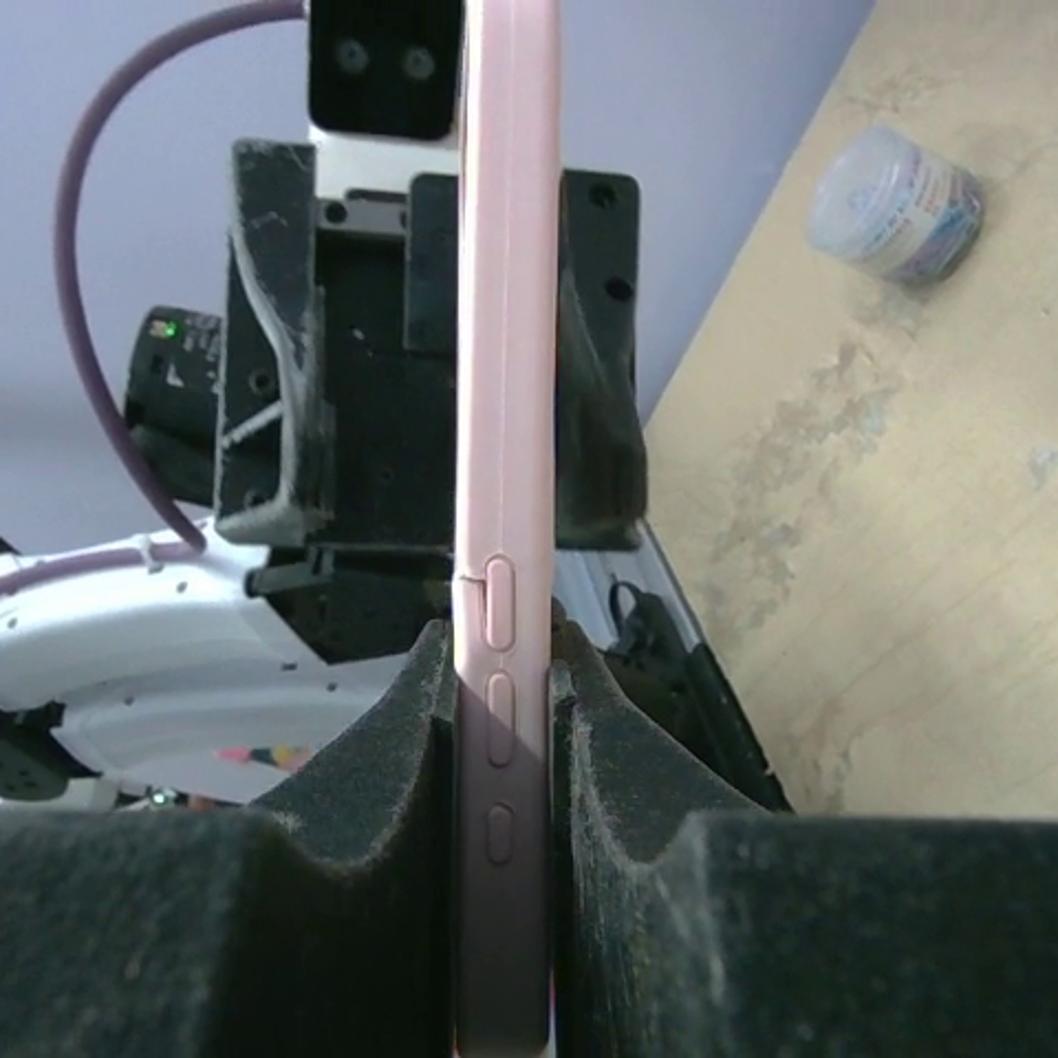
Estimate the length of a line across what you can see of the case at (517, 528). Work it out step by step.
Physical size ≈ 1.2 cm
Edge pixels: (455, 528), (552, 529)
Apparent size = √((552 − 455)² + (529 − 528)²) = 97 px
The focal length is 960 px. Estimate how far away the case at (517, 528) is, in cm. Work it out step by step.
Distance = focal length × physical size / apparent size = 960 × 1.2 / 97 = 11.9 cm
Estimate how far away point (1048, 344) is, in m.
0.37
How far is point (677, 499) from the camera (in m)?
0.62
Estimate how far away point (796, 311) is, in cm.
54.9
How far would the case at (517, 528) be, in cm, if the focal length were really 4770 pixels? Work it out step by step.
Distance = focal length × physical size / apparent size = 4770 × 1.2 / 97 = 59.0 cm
